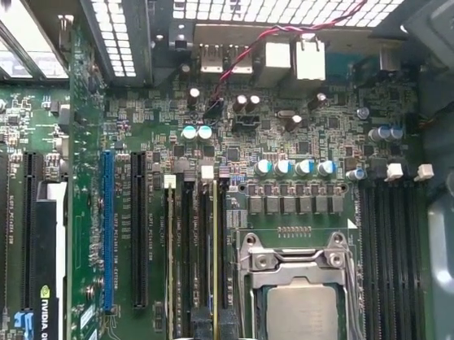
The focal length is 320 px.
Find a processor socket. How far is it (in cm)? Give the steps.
Pixel: (301, 302)
Endpoints: (266, 316), (338, 313)
Size in pixels = sqrt((338 - 266)^2 + (316 - 313)^2) = 72 px
True size ≈ 4.4 cm
Depth = focal length * true size / size in pixels = 320 * 4.4 / 72 = 19.6 cm
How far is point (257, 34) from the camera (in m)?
0.177
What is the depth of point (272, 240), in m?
0.200
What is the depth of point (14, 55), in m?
0.163
